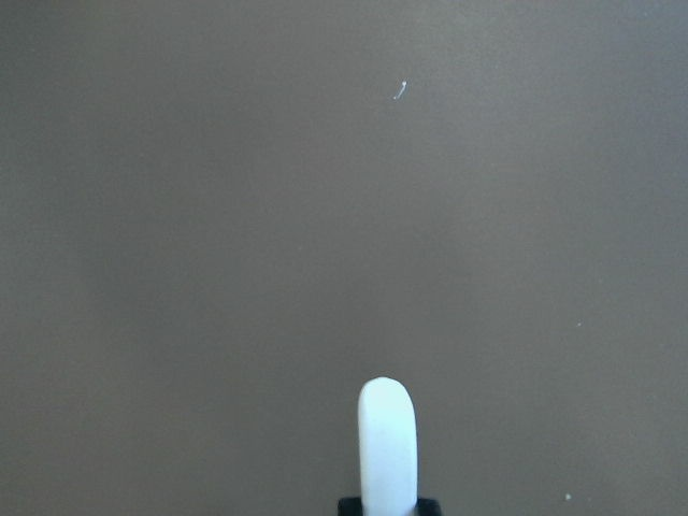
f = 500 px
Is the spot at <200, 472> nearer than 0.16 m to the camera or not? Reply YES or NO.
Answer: NO
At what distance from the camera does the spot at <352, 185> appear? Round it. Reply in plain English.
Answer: The spot at <352, 185> has a depth from the camera of 0.26 m.
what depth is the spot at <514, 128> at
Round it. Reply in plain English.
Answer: The depth of the spot at <514, 128> is 0.25 m.
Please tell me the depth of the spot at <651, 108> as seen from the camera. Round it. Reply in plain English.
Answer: The estimated depth of the spot at <651, 108> from the camera is 0.24 m.
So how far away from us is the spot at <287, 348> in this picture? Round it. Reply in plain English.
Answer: In this image, the depth of the spot at <287, 348> is roughly 0.25 m.
